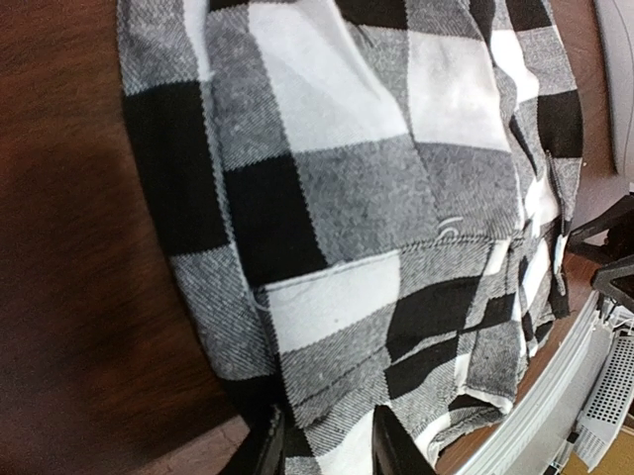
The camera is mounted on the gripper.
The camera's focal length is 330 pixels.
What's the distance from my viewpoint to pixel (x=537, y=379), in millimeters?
Approximately 263 millimeters.
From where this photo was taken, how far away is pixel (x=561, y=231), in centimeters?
Approximately 17.2 centimeters.
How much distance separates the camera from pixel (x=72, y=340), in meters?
Approximately 0.068 meters.
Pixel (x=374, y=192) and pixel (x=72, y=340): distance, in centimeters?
Approximately 9.0 centimeters.
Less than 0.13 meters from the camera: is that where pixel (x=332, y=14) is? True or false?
True.
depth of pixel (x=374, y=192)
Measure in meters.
Approximately 0.086 meters.
